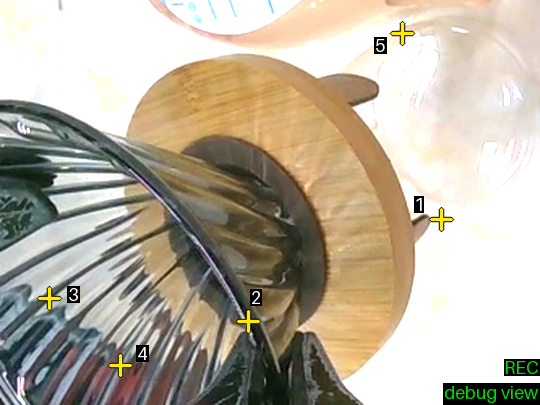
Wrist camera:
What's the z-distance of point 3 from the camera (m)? 0.179 metres.
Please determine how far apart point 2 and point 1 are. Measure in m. 0.201 metres.
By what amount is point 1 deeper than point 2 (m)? 0.180 metres.
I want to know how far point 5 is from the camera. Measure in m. 0.287 metres.
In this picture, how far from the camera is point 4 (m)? 0.180 metres.
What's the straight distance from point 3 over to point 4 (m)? 0.027 metres.
